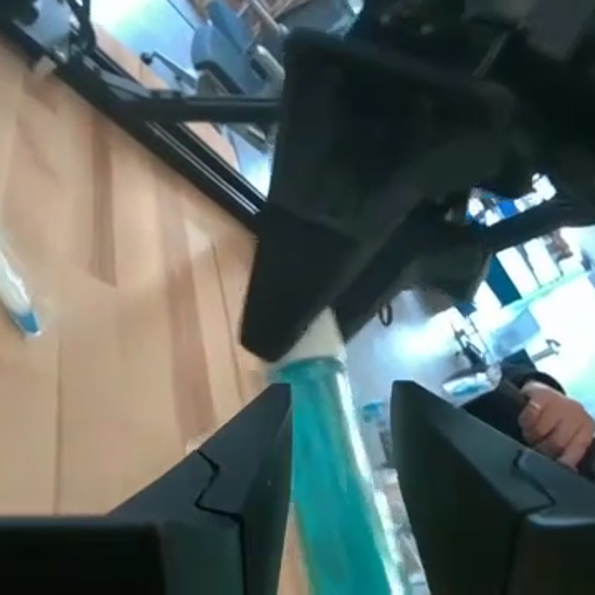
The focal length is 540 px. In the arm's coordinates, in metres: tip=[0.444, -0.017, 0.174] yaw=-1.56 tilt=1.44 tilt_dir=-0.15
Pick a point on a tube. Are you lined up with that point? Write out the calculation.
Tube: pixel (326, 455)
Spot straight below the gripper: left of the picture
Gap right in the picture ≈ 0.012 m
Gap up in the picture ≈ 0.001 m
Picture right, in the arm's axes = (cos(yaw), sin(yaw)) = (cos(-1.56), sin(-1.56)) = (0.011, -1.000)
Picture up, in the arm's axes = (-sin(yaw), cos(yaw)) = (1.000, 0.011)
Move = gap right · picture right + gap up · picture up = 0.012 · (0.011, -1.000) + 0.001 · (1.000, 0.011) = (0.001, -0.012) m
Goal = tip + move = (0.444, -0.017) + (0.001, -0.012) = (0.445, -0.029) m
Distance to move = √(0.001² + (-0.012)²) = 0.012 m
Lined up (within 0.02 m)? 0.012 < 0.02, so yes
